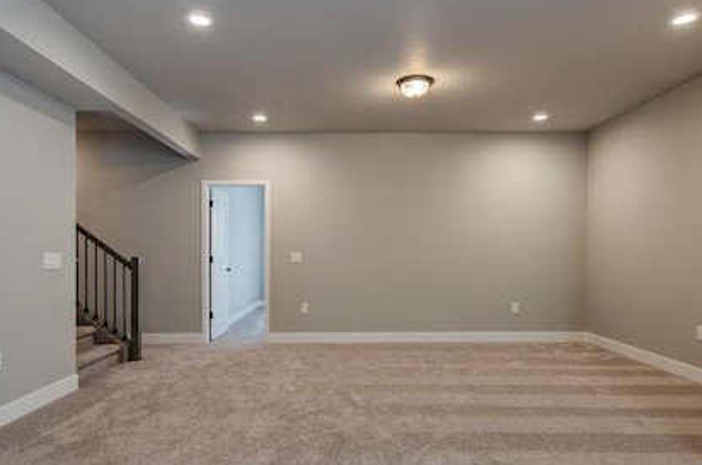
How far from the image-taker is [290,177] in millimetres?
5741

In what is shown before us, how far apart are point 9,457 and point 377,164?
14.4ft

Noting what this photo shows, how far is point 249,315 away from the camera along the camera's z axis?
8362mm

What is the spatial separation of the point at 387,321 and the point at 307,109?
2698 mm

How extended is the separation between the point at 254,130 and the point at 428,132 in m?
2.16

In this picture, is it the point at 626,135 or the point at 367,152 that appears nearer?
the point at 626,135

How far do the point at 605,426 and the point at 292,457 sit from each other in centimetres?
197

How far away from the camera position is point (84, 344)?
15.6ft

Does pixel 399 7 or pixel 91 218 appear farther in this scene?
pixel 91 218

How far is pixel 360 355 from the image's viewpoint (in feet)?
15.9

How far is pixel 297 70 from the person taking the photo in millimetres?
3731

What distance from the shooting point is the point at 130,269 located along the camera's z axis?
5.26 m

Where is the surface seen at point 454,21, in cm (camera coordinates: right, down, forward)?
(68, -136, 289)

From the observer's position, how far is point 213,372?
430 cm

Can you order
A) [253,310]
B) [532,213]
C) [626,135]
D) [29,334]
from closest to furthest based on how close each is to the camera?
[29,334] → [626,135] → [532,213] → [253,310]

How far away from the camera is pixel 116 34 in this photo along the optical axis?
3212 mm

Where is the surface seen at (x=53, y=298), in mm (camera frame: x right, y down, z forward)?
(-2271, 518, 3588)

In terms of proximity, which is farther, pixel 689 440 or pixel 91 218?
pixel 91 218

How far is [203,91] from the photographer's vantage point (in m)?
4.26

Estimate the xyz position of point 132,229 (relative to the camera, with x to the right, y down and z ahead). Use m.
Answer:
(-2.69, -0.03, 5.74)

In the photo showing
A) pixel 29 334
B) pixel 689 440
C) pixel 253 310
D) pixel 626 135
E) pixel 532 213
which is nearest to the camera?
pixel 689 440

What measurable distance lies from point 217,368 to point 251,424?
1.64 m

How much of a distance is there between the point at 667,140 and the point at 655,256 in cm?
111
